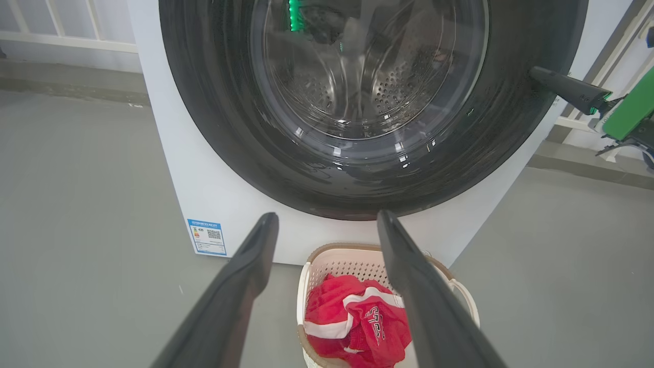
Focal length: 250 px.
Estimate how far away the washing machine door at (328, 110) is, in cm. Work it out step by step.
Actual size ≈ 48.9 cm
Opposite edges: (188, 110), (546, 110)
Apparent size = 546 − 188 = 358 px
Depth = focal length × actual size ÷ apparent size = 250 × 48.9 ÷ 358 = 34.1 cm
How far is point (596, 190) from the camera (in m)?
1.37
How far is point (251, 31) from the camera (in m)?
0.30
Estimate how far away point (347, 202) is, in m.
0.43
